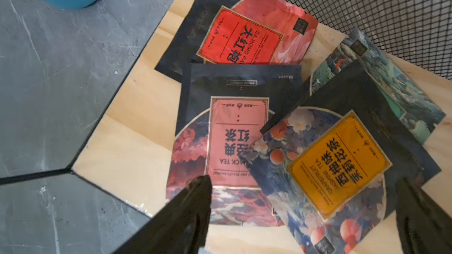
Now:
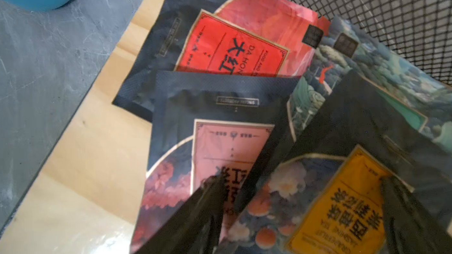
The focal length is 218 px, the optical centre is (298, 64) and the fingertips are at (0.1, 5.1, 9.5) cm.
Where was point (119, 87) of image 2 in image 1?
[160, 57]
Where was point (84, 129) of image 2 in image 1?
[135, 85]
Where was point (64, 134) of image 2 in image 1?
[119, 91]
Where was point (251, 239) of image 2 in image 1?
[267, 154]
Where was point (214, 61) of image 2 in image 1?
[230, 41]
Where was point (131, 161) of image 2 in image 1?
[170, 108]
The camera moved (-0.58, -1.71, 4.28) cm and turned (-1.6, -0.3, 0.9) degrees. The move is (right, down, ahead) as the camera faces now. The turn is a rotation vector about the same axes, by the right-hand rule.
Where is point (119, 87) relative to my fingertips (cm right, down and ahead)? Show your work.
Match in image 1: (160, 57)
Lens distortion: small
Corrected for the turn = (160, 57) rotated by (1.6, 0.3, -0.9) degrees = (161, 53)
Parallax in x = 161 - 119 = 42 px
Pixels from centre = 161 - 298 = -137 px
Depth = (focal length * move right - pixels from centre * move ahead) / parallax = (218 * (-0.58) - (-137) * 4.28) / 42 = (-126.44 - (-586.36)) / 42 = 459.92 / 42 = 11.0 cm
Right of the camera = (x - centre x) * depth / focal length = (119 - 298) * 11.0 / 218 = -9.0 cm
Down from the camera = (y - centre y) * depth / focal length = (87 - 64) * 11.0 / 218 = 1.2 cm
Offset = (right, down, depth) - fingertips = (-9.0, 1.2, 11.0) - (0.1, 5.1, 9.5) = (-9.1, -3.9, 1.5) cm
Between the fingers? no
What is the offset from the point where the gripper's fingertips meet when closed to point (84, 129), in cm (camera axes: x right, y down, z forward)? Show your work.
Match in image 1: (135, 85)
Lens distortion: small
Corrected for the turn = (135, 85) rotated by (1.6, 0.3, -0.9) degrees = (137, 81)
Parallax in x = 137 - 84 = 53 px
Pixels from centre = 137 - 298 = -161 px
Depth = (focal length * move right - pixels from centre * move ahead) / parallax = (218 * (-0.58) - (-161) * 4.28) / 53 = (-126.44 - (-689.08)) / 53 = 562.64 / 53 = 10.6 cm
Right of the camera ≈ -10.5 cm
Down from the camera ≈ 2.9 cm
Offset = (right, down, depth) - fingertips = (-10.5, 2.9, 10.6) - (0.1, 5.1, 9.5) = (-10.6, -2.2, 1.1) cm
Between the fingers? no
